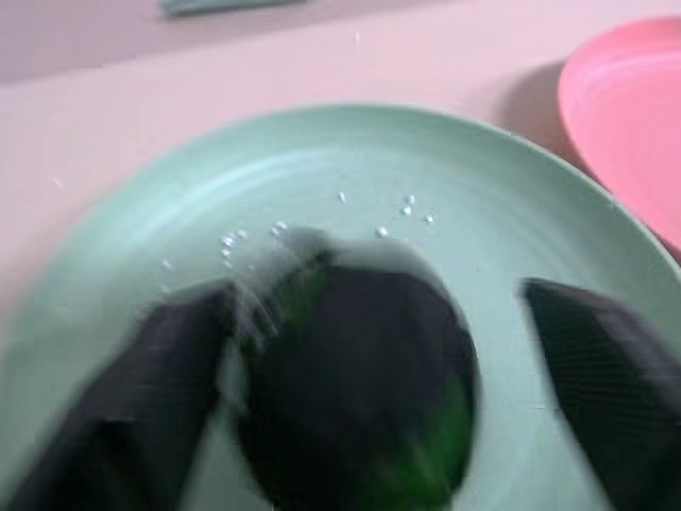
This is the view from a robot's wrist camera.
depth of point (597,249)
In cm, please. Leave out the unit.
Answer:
14.0
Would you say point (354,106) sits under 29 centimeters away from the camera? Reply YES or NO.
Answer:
YES
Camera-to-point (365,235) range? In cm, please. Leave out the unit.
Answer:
16.1
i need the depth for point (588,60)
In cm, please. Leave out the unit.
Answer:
20.3
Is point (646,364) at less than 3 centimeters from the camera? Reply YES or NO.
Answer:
NO
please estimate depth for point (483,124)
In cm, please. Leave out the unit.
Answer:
16.5
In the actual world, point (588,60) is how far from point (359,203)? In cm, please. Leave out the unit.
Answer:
14.1
